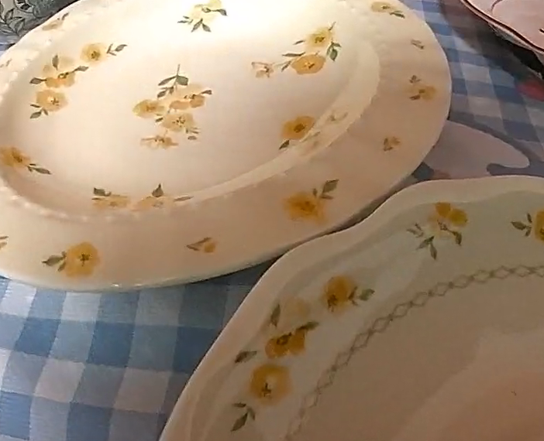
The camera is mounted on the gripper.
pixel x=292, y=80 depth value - 19.7 cm
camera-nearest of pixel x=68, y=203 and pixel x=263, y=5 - pixel x=68, y=203
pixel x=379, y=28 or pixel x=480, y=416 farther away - pixel x=379, y=28
